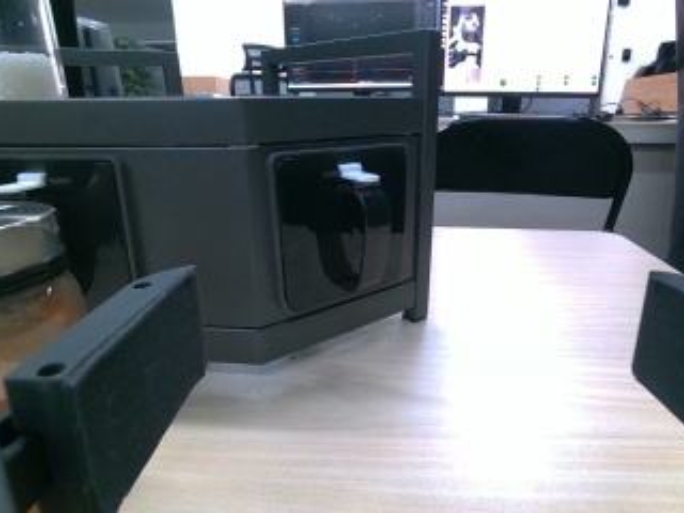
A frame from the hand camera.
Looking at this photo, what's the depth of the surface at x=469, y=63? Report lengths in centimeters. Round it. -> Close to 174 cm.
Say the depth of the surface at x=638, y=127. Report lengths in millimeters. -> I'd estimate 1375 mm.
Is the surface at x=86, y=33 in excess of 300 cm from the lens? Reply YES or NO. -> NO
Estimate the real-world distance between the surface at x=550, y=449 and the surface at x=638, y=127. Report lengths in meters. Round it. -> Roughly 1.54 m.
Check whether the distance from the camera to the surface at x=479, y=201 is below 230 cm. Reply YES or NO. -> YES
